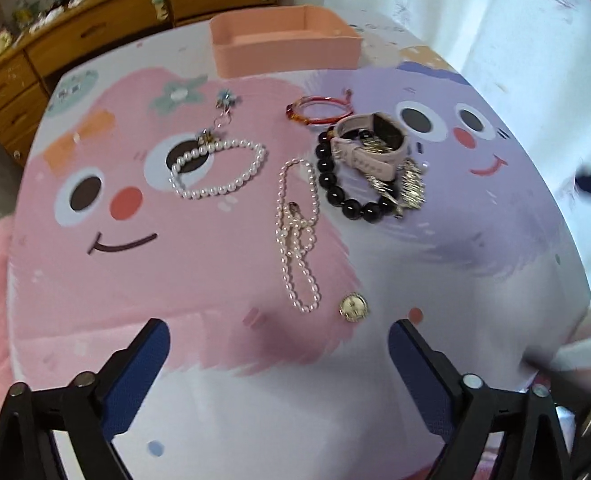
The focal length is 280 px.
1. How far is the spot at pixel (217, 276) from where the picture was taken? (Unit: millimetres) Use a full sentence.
Along the camera's viewing axis, the spot at pixel (217, 276) is 189 mm out.
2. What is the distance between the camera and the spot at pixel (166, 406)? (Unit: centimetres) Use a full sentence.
The camera sees the spot at pixel (166, 406) at a depth of 14.9 cm.
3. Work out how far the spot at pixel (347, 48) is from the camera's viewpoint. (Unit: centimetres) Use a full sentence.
Looking through the camera, the spot at pixel (347, 48) is about 27.1 cm away.
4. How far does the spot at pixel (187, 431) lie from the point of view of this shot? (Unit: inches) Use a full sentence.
The range from the camera to the spot at pixel (187, 431) is 5.7 in.
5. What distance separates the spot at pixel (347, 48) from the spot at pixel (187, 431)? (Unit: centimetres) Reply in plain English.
Straight-line distance, the spot at pixel (347, 48) to the spot at pixel (187, 431): 40.6 cm.
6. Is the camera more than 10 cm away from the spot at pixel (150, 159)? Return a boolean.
True
